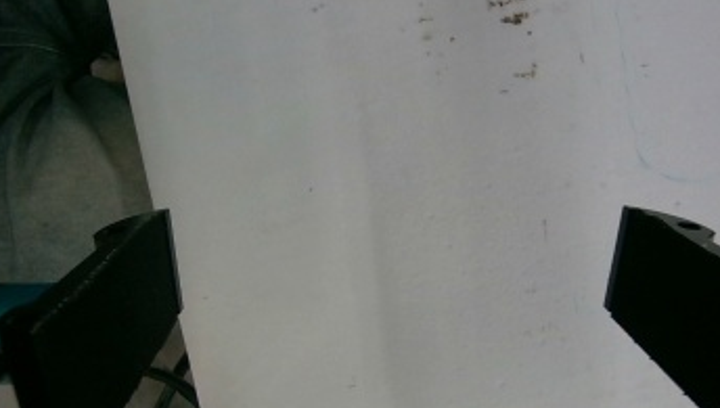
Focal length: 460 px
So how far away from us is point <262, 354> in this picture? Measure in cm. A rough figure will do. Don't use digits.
twenty-nine centimetres
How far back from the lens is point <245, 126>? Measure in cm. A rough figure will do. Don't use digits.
twenty-eight centimetres
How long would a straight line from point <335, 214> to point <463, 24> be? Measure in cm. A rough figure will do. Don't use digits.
fourteen centimetres
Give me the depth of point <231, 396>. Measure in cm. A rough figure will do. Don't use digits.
twenty-nine centimetres
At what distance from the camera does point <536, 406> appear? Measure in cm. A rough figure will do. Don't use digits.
thirty centimetres
